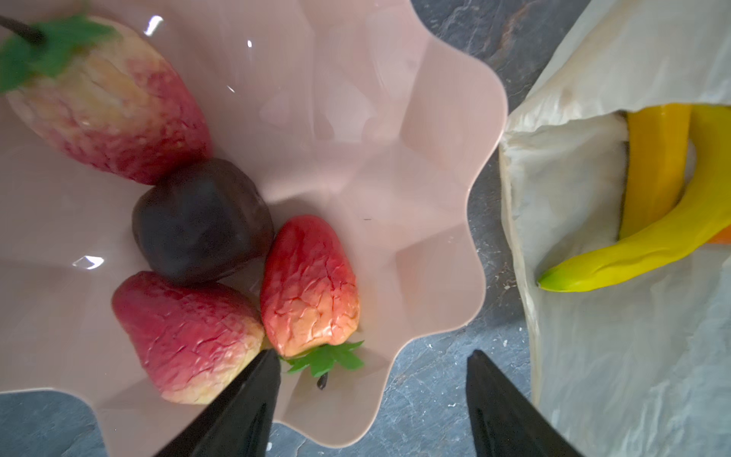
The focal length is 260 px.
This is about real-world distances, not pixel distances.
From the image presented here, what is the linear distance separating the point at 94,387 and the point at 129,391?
14 millimetres

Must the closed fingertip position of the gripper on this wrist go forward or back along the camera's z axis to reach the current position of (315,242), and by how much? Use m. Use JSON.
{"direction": "forward", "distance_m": 0.051}

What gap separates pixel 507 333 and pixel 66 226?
316mm

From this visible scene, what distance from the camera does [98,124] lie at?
3.56 inches

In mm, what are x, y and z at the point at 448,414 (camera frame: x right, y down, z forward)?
(76, 173, 246)

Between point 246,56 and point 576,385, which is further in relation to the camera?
point 576,385

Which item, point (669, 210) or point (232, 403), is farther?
point (669, 210)

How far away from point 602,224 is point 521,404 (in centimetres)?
24.6

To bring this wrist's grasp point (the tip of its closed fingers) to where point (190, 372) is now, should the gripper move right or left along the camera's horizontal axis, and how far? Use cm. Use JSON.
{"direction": "left", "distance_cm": 7.8}

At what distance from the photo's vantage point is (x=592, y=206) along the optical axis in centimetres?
22.8

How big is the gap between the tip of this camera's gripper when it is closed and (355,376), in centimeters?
7.2

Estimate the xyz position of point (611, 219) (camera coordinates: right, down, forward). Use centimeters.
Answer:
(22.4, -0.2, 23.6)

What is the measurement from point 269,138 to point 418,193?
3.73 inches

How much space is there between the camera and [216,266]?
0.119 m

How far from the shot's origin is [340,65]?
137 millimetres

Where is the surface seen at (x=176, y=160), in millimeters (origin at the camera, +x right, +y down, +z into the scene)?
(-91, -27, 120)

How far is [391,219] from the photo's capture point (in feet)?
0.537

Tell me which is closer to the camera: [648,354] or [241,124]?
[241,124]

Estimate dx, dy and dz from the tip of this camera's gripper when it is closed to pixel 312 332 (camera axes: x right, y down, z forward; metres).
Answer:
(-0.028, 0.001, 0.034)

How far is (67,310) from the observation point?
126mm

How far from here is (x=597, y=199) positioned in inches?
8.97

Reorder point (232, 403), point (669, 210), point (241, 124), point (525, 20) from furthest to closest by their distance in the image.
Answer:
point (669, 210) > point (525, 20) > point (241, 124) > point (232, 403)

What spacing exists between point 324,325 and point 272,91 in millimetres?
124

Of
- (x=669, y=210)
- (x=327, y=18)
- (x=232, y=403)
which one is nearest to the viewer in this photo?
(x=232, y=403)

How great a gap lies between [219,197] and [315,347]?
0.083m

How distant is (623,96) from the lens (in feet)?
0.337

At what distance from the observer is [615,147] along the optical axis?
8.69 inches
